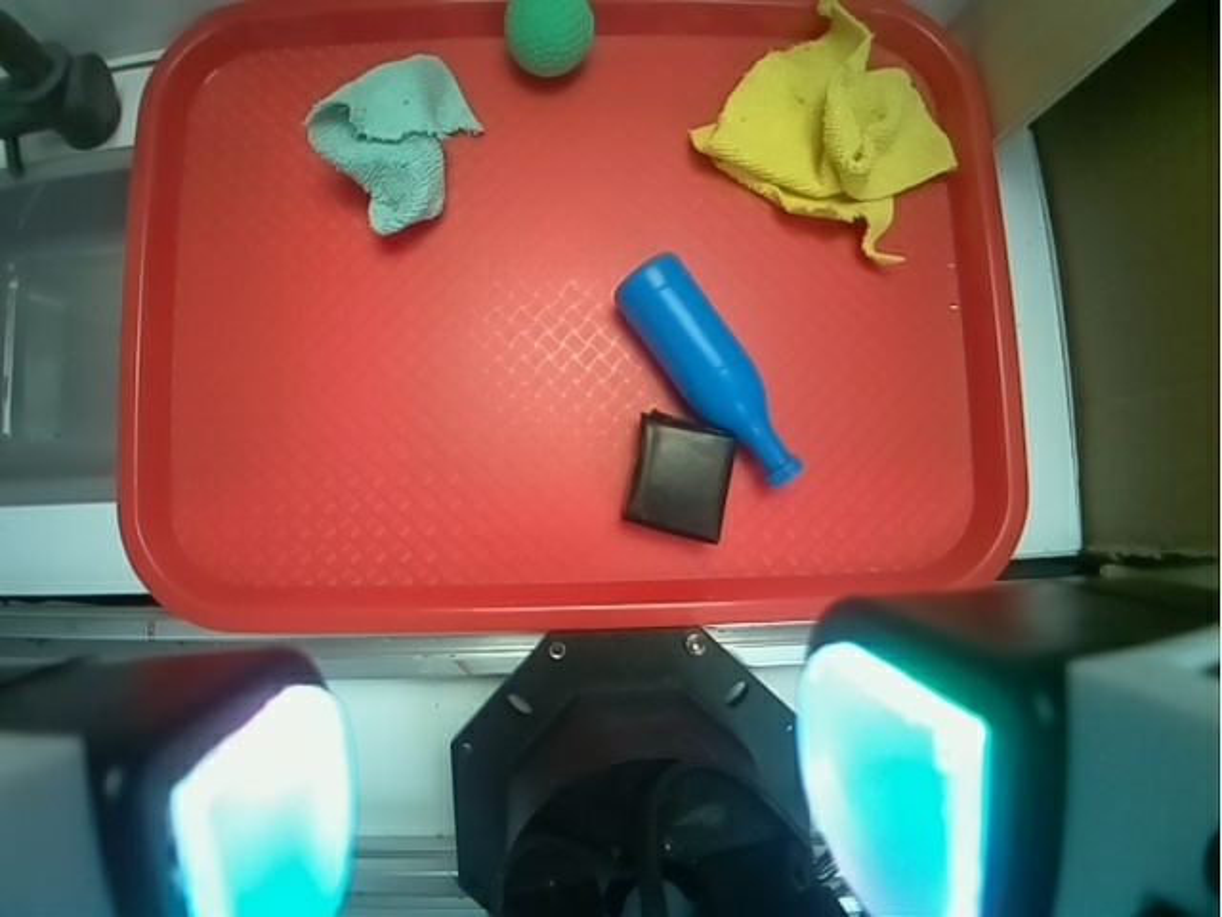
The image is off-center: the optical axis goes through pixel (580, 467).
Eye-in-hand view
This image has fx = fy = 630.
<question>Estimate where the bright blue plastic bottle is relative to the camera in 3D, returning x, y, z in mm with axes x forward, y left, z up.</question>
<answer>[265, -53, 45]</answer>
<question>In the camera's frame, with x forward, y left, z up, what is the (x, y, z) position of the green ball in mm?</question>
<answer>[267, 14, 191]</answer>
